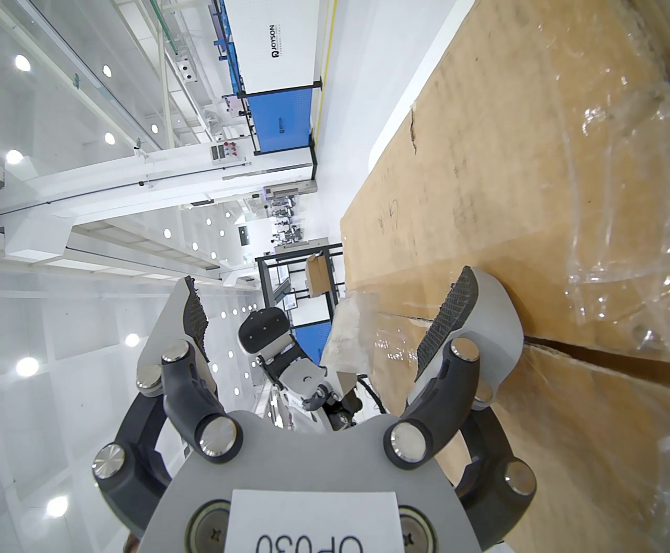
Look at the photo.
point x=331, y=36 vs point x=298, y=139, which is further away
point x=298, y=139
From the camera's point of view, is point x=275, y=46 more than 6 meters away? (Y/N)
N
Need the farther of point x=302, y=417 and point x=425, y=10 from the camera.
point x=425, y=10
From where the camera stands, is point x=338, y=33 or point x=270, y=339 closer?
point x=270, y=339
how far is point x=331, y=36 from point x=338, y=33 in real life
Measure in m. Just the number.
0.27
Point x=425, y=10 and point x=302, y=417: distance in m? Just the number.
1.81
